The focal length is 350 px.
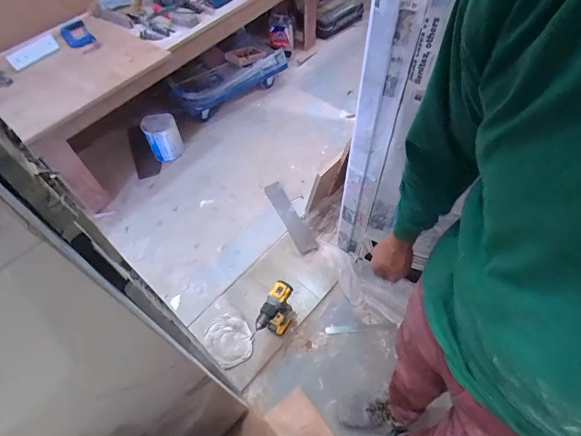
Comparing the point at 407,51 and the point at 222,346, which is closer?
the point at 407,51

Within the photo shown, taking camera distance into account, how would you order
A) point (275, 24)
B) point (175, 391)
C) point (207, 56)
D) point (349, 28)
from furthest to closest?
point (349, 28)
point (275, 24)
point (207, 56)
point (175, 391)

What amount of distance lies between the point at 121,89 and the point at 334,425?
1.402 m

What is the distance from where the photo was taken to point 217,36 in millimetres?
1592

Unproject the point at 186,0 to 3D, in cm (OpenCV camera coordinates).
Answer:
(-42.6, -88.7, 142.7)

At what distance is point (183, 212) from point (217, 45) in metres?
0.801

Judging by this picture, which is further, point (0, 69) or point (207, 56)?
point (207, 56)

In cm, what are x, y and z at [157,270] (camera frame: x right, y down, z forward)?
(-59.3, 23.4, 155.5)

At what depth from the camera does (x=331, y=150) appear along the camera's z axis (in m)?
1.852

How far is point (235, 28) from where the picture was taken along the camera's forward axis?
5.389ft

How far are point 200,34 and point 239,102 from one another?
1.583ft

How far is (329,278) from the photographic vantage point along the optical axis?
4.629 ft

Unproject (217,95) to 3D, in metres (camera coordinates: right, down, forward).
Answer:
(-0.376, -0.632, 1.811)

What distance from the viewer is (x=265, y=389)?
1226mm

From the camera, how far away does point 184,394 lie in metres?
0.672

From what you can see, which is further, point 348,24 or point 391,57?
point 348,24

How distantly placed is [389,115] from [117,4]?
1274 millimetres

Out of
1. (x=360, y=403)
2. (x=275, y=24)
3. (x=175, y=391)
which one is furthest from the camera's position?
(x=275, y=24)

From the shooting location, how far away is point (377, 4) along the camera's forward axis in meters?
0.707

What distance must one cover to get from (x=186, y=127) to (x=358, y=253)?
105.7cm

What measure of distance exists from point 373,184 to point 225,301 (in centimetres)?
73.1

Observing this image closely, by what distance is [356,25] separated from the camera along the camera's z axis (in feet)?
7.569

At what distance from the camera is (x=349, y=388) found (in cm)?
121.8
